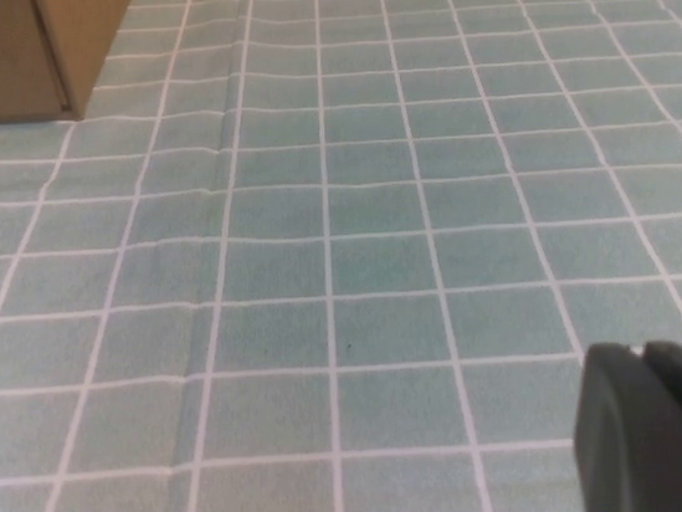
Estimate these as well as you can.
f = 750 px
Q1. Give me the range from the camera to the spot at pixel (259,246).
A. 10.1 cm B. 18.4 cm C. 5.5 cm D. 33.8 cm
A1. D

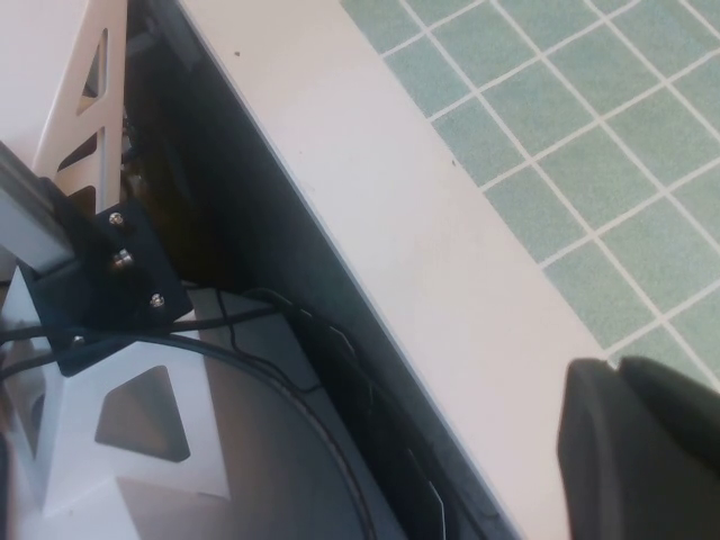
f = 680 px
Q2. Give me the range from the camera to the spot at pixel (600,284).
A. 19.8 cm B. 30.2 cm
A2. B

